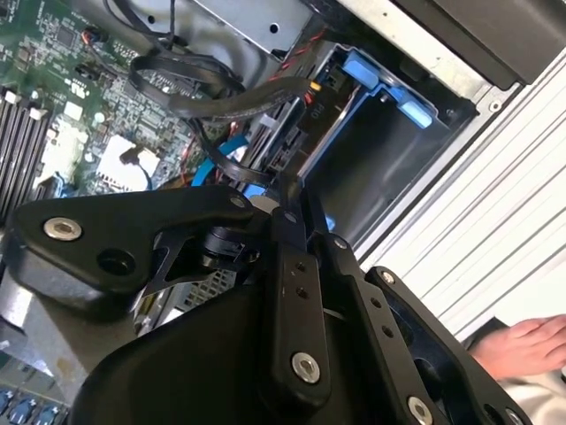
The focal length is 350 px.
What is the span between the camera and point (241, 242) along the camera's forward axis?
0.360 feet

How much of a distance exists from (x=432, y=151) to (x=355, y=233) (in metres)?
0.060

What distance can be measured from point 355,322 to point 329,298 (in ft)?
0.059

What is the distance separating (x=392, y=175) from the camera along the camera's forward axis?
0.651 ft

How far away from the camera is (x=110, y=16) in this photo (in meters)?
0.278

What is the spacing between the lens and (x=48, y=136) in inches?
12.29

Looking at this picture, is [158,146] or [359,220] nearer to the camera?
[359,220]

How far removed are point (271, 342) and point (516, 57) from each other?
145 mm

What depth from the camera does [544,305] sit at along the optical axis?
537mm

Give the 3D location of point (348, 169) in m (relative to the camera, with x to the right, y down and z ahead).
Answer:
(0.049, -0.031, 0.260)

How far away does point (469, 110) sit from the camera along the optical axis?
15.3 centimetres

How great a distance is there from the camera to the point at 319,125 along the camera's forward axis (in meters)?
0.170

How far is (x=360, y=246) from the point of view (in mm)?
186

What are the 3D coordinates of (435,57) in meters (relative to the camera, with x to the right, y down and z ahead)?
(0.062, -0.061, 0.139)

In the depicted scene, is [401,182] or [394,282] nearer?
[394,282]

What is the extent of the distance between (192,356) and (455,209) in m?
0.343

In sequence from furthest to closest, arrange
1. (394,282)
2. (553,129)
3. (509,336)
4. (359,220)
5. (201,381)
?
(509,336), (553,129), (359,220), (394,282), (201,381)

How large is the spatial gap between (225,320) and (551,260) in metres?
0.432

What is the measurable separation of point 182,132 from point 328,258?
0.233 m

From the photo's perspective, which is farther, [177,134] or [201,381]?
[177,134]

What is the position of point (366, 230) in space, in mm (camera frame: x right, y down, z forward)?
(45, 11, 189)

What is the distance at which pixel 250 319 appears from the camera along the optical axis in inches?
3.20

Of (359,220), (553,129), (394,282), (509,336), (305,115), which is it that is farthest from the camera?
(509,336)
